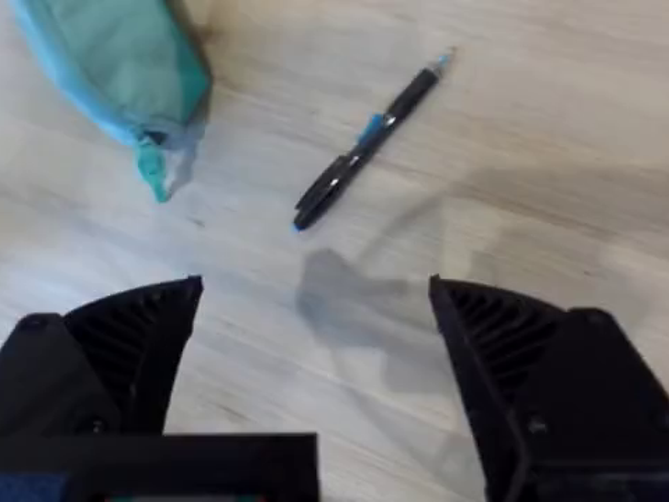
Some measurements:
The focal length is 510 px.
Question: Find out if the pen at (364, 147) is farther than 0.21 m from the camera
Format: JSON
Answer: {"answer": true}

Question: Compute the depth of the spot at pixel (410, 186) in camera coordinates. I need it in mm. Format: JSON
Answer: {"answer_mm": 323}

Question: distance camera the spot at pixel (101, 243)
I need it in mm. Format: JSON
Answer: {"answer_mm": 377}

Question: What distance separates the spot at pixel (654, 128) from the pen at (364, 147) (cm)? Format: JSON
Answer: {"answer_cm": 16.1}

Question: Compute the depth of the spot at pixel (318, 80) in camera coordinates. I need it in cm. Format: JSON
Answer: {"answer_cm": 32.8}

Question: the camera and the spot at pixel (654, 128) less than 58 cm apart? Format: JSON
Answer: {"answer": true}

